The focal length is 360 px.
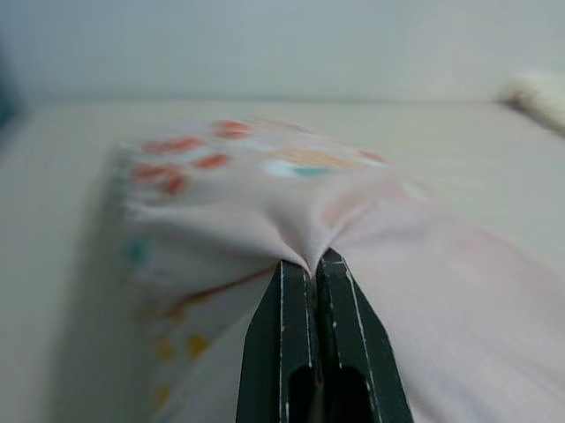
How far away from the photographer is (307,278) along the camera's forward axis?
0.088 m

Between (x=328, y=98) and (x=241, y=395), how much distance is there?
3.022 feet

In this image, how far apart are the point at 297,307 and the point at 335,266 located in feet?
0.057

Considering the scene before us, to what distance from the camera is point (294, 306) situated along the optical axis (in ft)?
0.256

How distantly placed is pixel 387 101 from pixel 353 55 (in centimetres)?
15.9

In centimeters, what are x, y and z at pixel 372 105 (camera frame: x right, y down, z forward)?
(22.7, -26.8, 92.6)

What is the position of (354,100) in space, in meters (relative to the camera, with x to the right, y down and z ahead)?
(0.181, -0.284, 0.933)

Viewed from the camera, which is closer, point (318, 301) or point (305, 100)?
point (318, 301)

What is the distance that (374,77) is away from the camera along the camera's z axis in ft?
2.974

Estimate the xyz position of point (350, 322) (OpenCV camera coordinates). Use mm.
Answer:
(13, 23, 73)

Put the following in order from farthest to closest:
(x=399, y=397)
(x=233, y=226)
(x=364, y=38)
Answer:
(x=364, y=38) > (x=233, y=226) > (x=399, y=397)

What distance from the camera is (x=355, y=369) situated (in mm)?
64

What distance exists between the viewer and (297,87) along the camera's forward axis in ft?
2.930

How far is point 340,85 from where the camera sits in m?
0.907

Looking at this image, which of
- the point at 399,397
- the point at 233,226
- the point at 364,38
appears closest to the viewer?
the point at 399,397

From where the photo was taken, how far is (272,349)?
68 mm

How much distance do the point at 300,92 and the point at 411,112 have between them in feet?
0.946

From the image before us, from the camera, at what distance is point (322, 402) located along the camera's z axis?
0.068 m

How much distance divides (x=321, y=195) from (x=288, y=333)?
0.270 feet

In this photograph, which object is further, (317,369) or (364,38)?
(364,38)

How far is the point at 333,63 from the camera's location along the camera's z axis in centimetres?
87.5

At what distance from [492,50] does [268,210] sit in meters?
1.037

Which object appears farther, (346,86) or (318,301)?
(346,86)
